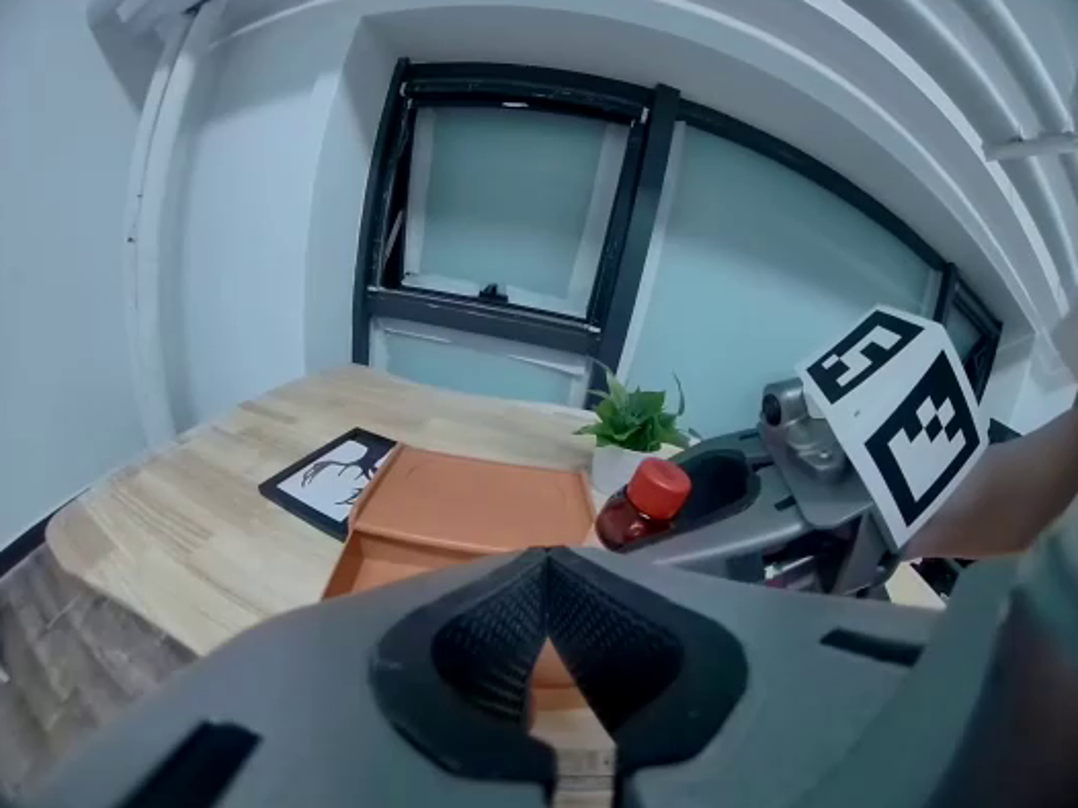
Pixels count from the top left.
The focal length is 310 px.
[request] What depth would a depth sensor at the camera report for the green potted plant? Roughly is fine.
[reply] About 444 mm from the camera.
